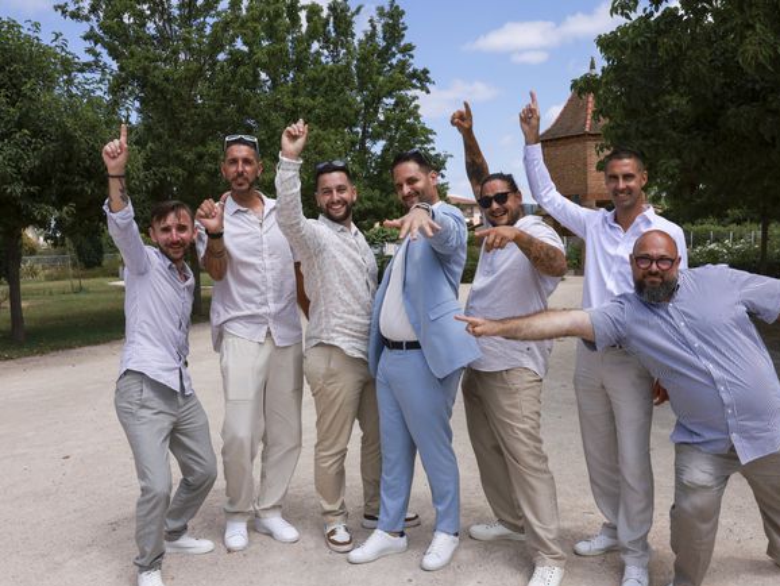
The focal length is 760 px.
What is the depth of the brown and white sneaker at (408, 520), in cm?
472.7
